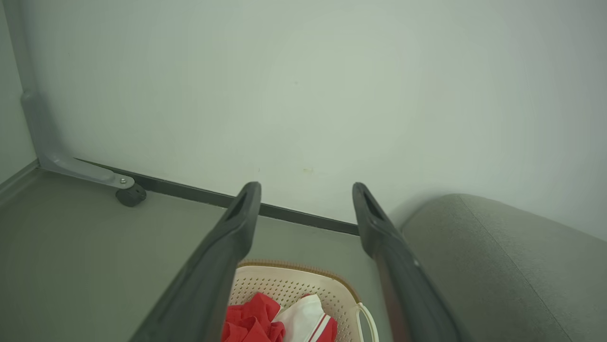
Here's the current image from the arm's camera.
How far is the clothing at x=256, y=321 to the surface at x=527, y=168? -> 84.5 cm
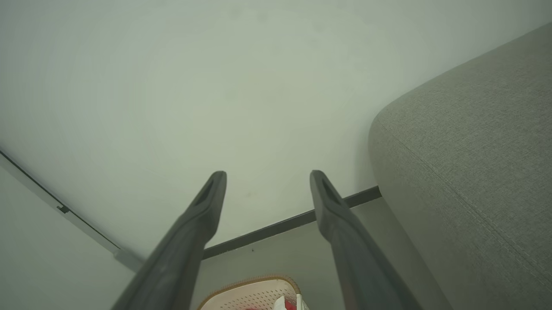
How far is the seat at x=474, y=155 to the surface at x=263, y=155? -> 46.1 cm
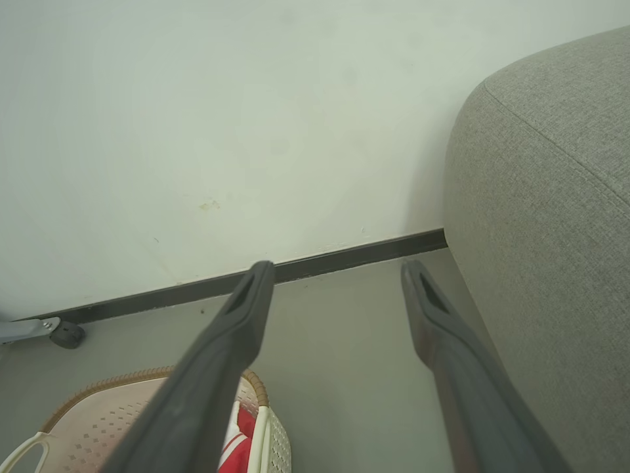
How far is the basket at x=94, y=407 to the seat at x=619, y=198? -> 57.4 cm
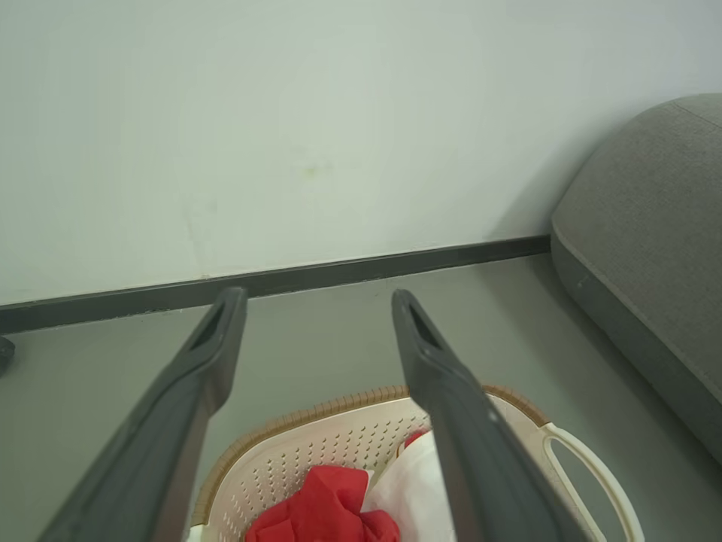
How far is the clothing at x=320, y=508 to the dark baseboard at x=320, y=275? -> 32.1 cm
